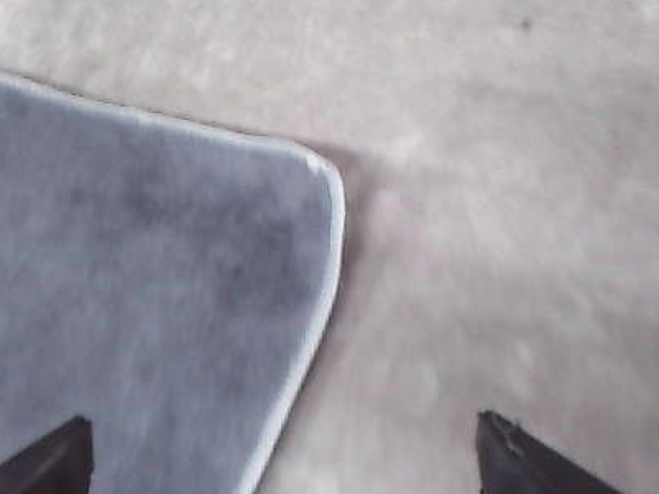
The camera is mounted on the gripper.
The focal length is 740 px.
Prompt: is the camera less than 0.62 m away from the spot at pixel (25, 406)
Response: yes

Prompt: Estimate how far from the lens the spot at pixel (490, 238) is.
Response: 0.232 m

Prompt: Determine whether the spot at pixel (658, 50) or the spot at pixel (61, 41) is closer to the camera.
Response: the spot at pixel (658, 50)

Prompt: Along the viewing direction, how far away is the spot at pixel (299, 225)?
Response: 0.259 m

